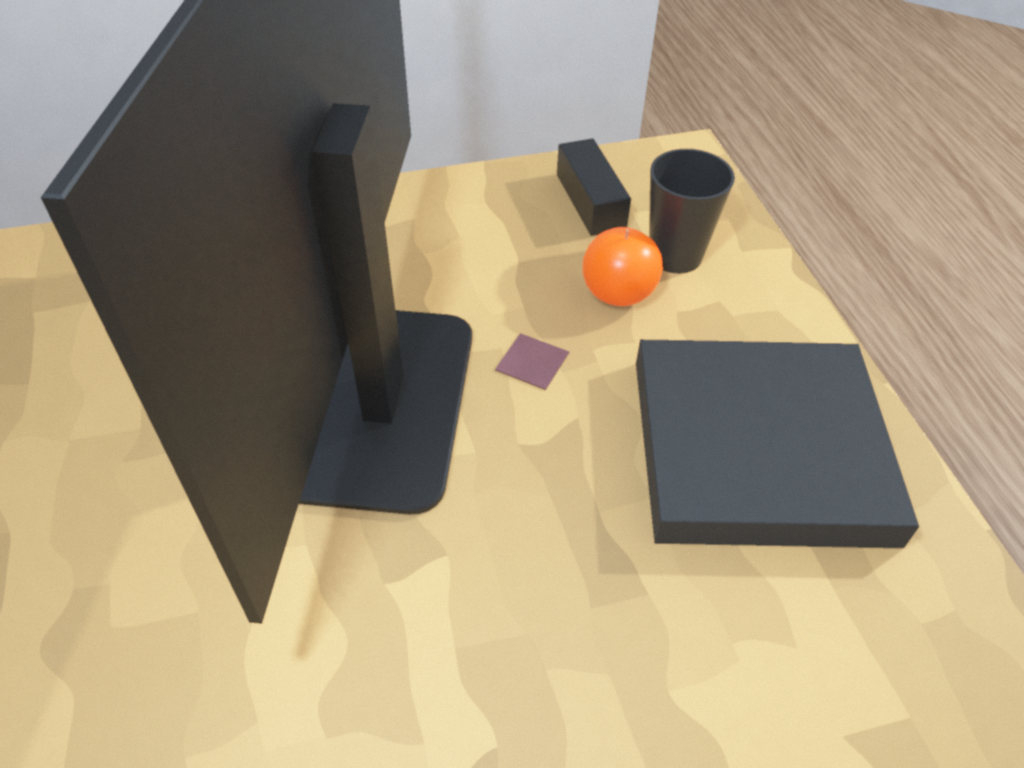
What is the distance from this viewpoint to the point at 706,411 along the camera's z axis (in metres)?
0.723

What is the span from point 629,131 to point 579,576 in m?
0.835

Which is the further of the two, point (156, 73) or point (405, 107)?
point (405, 107)

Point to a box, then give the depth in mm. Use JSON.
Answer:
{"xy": [768, 446], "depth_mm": 701}

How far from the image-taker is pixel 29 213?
3.781ft

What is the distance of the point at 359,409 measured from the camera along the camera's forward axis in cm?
75.1

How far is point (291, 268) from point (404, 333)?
29.1cm

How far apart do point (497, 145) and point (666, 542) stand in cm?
76.0

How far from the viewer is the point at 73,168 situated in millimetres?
292

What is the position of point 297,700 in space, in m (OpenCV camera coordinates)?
(-0.147, 0.217, 0.597)

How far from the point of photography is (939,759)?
0.578 meters

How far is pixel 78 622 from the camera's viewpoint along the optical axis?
2.073 feet

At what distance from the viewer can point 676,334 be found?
828mm

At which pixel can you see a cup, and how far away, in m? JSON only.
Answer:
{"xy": [686, 216], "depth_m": 0.816}

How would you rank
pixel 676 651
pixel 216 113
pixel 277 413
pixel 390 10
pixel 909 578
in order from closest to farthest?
1. pixel 216 113
2. pixel 277 413
3. pixel 676 651
4. pixel 909 578
5. pixel 390 10

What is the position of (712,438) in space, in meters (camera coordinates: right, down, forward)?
(0.162, 0.044, 0.705)

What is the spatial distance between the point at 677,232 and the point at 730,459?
25.1 centimetres

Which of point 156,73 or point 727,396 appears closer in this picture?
point 156,73

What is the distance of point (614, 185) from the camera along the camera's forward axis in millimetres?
906
